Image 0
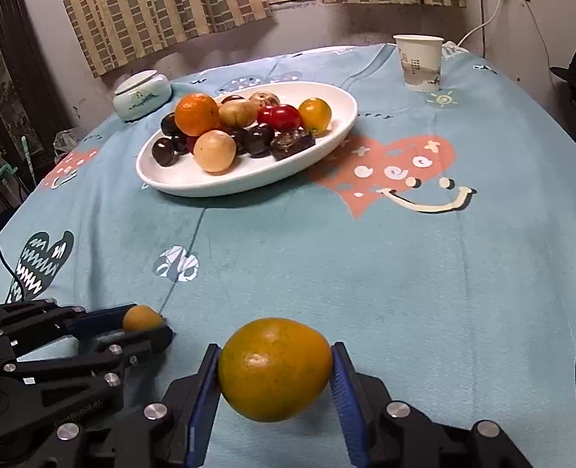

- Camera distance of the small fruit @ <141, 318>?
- 17.9 centimeters from the camera.
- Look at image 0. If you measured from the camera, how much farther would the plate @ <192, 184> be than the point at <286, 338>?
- The plate @ <192, 184> is farther by 15.2 centimeters.
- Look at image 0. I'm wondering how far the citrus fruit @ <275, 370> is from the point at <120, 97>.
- Estimated: 69.2 centimeters.
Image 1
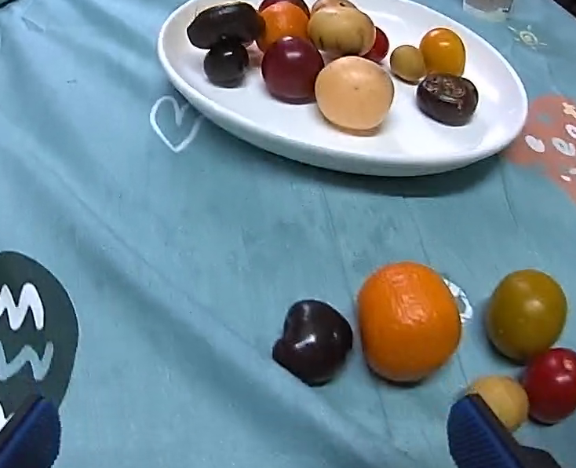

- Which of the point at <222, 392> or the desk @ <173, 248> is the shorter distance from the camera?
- The closer one is the point at <222, 392>.
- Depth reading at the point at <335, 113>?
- About 27.4 centimeters from the camera.
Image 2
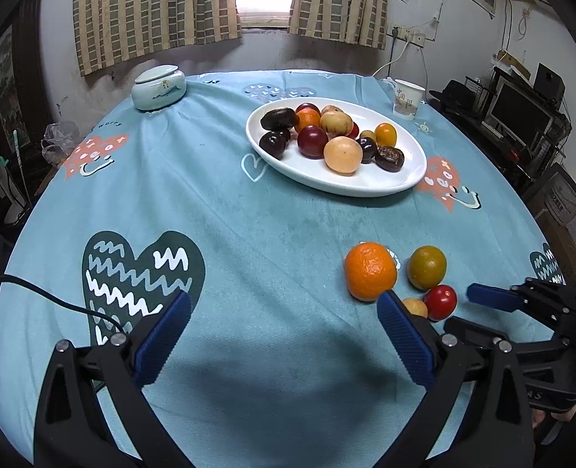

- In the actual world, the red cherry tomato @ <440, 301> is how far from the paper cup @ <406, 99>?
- It comes to 43.5 centimeters.
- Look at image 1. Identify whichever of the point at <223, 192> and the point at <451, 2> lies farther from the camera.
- the point at <451, 2>
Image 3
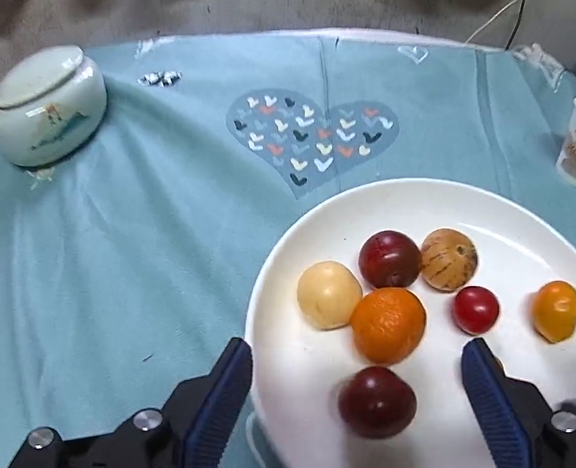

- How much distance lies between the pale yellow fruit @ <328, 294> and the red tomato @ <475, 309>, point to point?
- Roughly 9.3 centimeters in a straight line.
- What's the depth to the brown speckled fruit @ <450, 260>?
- Around 23.3 centimeters.
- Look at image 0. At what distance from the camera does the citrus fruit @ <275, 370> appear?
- Close to 9.1 centimeters.
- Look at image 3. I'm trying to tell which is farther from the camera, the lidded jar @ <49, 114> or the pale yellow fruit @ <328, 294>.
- the lidded jar
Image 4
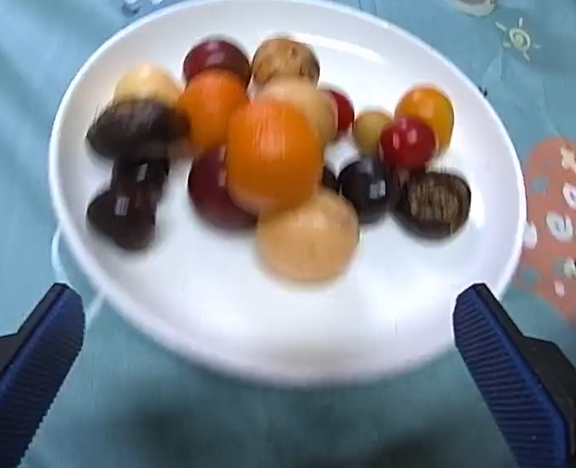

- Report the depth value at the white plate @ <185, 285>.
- The depth is 23.1 centimeters.
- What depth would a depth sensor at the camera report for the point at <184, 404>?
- About 21.0 centimeters from the camera.
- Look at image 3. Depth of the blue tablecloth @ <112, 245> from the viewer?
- Close to 28.5 centimeters.
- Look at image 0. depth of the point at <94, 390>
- Its depth is about 10.2 centimeters.
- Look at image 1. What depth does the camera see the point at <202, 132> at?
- Its depth is about 28.0 centimeters.
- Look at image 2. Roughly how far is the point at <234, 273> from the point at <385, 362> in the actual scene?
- 14.2 centimeters
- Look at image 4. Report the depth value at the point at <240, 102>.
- The point at <240, 102> sits about 24.6 centimeters away.
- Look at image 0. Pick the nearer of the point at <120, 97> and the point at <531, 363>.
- It looks like the point at <531, 363> is nearer.
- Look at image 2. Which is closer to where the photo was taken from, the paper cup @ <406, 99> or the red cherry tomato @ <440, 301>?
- Going with the red cherry tomato.
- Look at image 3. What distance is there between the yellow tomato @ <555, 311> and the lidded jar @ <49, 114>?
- Somewhere around 44.4 centimeters.
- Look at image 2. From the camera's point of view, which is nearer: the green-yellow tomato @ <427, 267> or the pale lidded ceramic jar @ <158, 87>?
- The green-yellow tomato is closer.
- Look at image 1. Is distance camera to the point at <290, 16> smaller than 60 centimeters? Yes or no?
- Yes.
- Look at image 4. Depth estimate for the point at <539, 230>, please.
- Approximately 28.9 centimeters.
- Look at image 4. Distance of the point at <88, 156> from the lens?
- Depth: 24.0 centimeters.
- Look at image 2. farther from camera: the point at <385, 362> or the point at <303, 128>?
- The point at <303, 128>, by depth.
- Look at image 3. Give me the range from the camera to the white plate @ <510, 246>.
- The white plate @ <510, 246> sits about 26.8 centimeters away.
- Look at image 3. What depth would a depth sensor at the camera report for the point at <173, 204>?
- I'd say 30.7 centimeters.
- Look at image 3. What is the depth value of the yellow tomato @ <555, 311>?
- About 20.9 centimeters from the camera.
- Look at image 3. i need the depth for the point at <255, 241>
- Roughly 28.8 centimeters from the viewpoint.
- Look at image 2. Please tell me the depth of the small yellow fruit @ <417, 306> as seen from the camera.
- I'd say 15.6 centimeters.
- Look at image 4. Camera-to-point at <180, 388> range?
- The camera is 21.3 centimeters from the point at <180, 388>.
